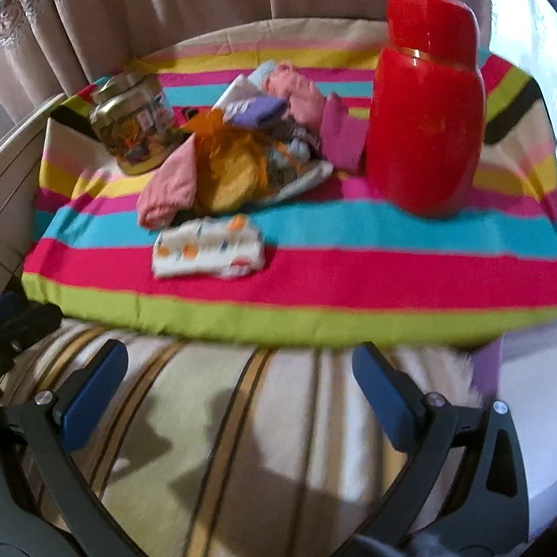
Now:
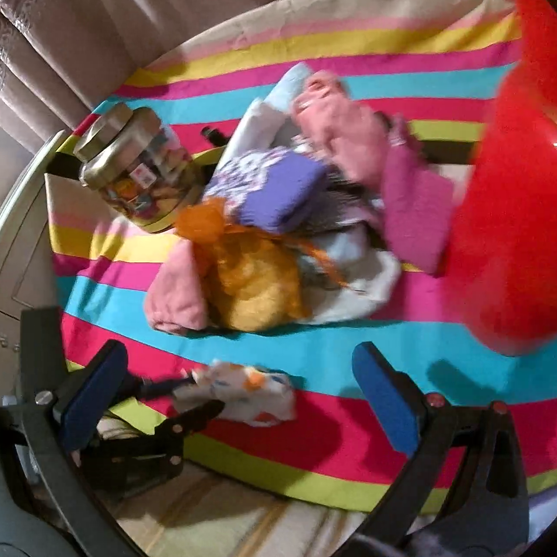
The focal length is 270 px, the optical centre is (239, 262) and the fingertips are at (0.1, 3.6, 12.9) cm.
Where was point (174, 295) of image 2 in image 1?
[172, 179]
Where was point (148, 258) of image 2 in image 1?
[131, 191]
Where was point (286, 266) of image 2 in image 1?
[259, 154]
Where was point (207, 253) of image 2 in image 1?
[204, 146]
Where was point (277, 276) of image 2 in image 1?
[252, 160]
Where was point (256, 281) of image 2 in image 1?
[237, 165]
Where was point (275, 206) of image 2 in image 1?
[256, 114]
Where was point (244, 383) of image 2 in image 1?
[227, 225]
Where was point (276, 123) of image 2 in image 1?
[251, 92]
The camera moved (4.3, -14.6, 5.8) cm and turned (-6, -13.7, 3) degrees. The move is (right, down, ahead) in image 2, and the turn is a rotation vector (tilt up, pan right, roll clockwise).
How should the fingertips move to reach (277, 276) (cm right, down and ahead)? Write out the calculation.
Same point in image 1: (252, 160)
Lens distortion: small
Corrected for the turn = (252, 160) rotated by (6, 13.7, -3) degrees = (314, 119)
Shift in y = 119 - 276 = -157 px
Pixels from centre = 119 - 262 = -143 px
Depth = (focal length * move down - pixels from centre * move ahead) / shift = (270 * (-14.6) - (-143) * 5.8) / (-157) = (-3942 - (-829.4)) / (-157) = -3112.6 / (-157) = 19.8 cm
Right of the camera = (x - centre x) * depth / focal length = (277 - 239) * 19.8 / 270 = 2.8 cm
Down from the camera = (y - centre y) * depth / focal length = (276 - 262) * 19.8 / 270 = 1.0 cm
Offset = (right, down, depth) - fingertips = (2.8, 1.0, 19.8) - (0.1, 3.6, 12.9) = (2.7, -2.6, 6.9) cm
Between the fingers? no
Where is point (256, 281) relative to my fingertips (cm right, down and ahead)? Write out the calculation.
Same point in image 1: (237, 165)
Lens distortion: small
Corrected for the turn = (237, 165) rotated by (6, 13.7, -3) degrees = (298, 127)
Shift in y = 127 - 281 = -154 px
Pixels from centre = 127 - 262 = -135 px
Depth = (focal length * move down - pixels from centre * move ahead) / shift = (270 * (-14.6) - (-135) * 5.8) / (-154) = (-3942 - (-783)) / (-154) = -3159 / (-154) = 20.5 cm
Right of the camera = (x - centre x) * depth / focal length = (256 - 239) * 20.5 / 270 = 1.3 cm
Down from the camera = (y - centre y) * depth / focal length = (281 - 262) * 20.5 / 270 = 1.4 cm
Offset = (right, down, depth) - fingertips = (1.3, 1.4, 20.5) - (0.1, 3.6, 12.9) = (1.2, -2.2, 7.6) cm
Between the fingers? no
